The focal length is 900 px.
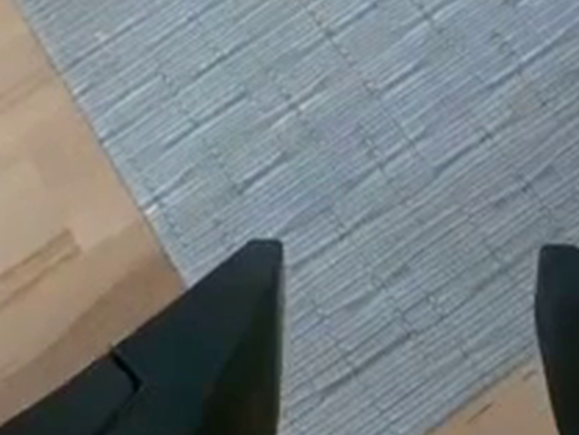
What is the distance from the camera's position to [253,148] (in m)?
0.303

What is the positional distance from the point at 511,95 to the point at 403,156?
0.133 ft

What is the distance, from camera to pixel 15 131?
326 mm

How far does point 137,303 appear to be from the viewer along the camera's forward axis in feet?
0.983

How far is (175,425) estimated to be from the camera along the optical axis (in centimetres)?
6.6

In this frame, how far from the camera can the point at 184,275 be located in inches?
11.74

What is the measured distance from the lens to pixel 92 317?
0.991 feet

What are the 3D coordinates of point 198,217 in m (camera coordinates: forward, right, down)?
(0.302, -0.030, -0.001)

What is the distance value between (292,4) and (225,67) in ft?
0.107

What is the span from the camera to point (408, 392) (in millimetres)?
273

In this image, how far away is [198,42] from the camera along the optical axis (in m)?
0.318

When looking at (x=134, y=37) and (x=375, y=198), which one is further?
(x=134, y=37)

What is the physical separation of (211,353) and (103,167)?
0.245 metres

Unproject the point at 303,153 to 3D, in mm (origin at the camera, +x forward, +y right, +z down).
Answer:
(299, 5, -22)

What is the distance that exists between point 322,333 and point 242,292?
194 millimetres

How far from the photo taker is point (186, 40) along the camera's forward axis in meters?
0.319

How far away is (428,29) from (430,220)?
0.067 metres

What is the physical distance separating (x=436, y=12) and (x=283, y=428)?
5.68 inches

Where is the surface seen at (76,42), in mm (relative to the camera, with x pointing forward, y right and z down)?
(329, -78, -64)
